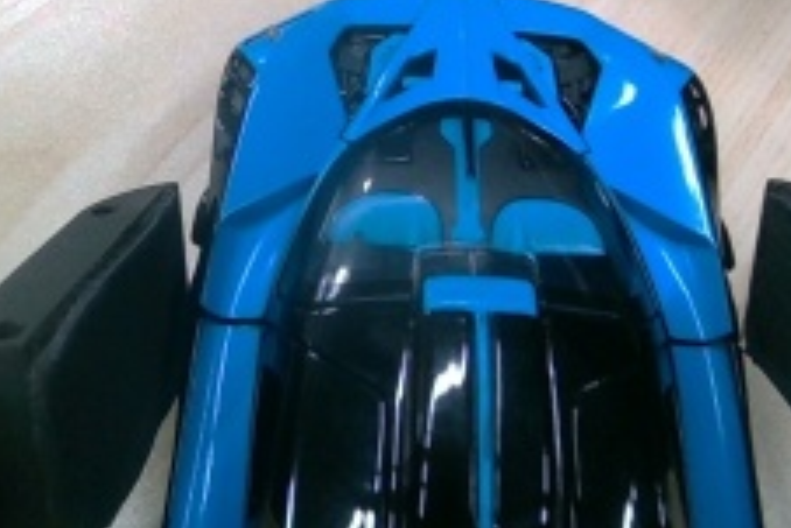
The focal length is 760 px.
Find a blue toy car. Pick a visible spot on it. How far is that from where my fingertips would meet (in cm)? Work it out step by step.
Where the fingertips would meet: pixel (460, 229), depth ≈ 11.4 cm
Blue toy car: pixel (463, 410), depth ≈ 7.0 cm
Forward = object depth - fingertip depth = 7.0 - 11.4 = -4.4 cm
Right of the fingertips ≈ -0.3 cm
Down from the fingertips ≈ 1.4 cm
Total distance = sqrt(forward^2 + right^2 + down^2) = sqrt((-4.4)^2 + (-0.3)^2 + 1.4^2) = 4.6 cm
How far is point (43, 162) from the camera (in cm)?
12.3
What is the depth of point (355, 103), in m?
0.093
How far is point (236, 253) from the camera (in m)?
0.082
